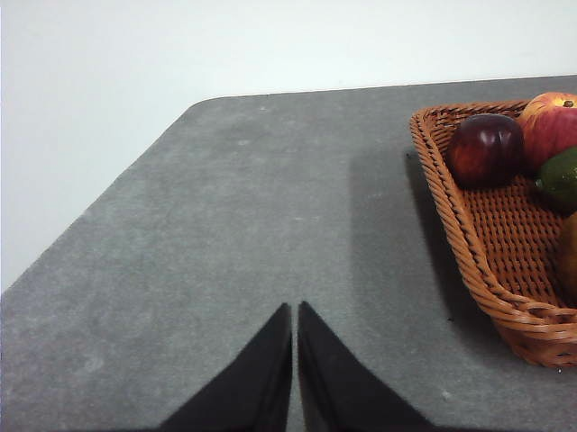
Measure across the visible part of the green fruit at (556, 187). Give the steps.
Actual size ≈ 4.0 cm
Edges: (556, 156), (556, 207)
Size in the image = 207 − 156 = 51 px
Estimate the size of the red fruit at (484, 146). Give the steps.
Actual size ≈ 6.3 cm
Edges: (484, 113), (484, 186)
Size in the image = 186 − 113 = 73 px
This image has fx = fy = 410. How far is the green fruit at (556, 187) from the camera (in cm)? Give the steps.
Depth = focal length × actual size ÷ size in the image = 410 × 4.0 ÷ 51 = 32.2 cm
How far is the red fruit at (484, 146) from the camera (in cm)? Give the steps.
Depth = focal length × actual size ÷ size in the image = 410 × 6.3 ÷ 73 = 35.4 cm
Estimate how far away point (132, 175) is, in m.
0.498
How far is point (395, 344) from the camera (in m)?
0.251
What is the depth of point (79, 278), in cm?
33.6
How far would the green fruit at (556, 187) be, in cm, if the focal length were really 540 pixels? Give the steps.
Depth = focal length × actual size ÷ size in the image = 540 × 4.0 ÷ 51 = 42.4 cm
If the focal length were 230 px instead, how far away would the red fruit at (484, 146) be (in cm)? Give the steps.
Depth = focal length × actual size ÷ size in the image = 230 × 6.3 ÷ 73 = 19.8 cm
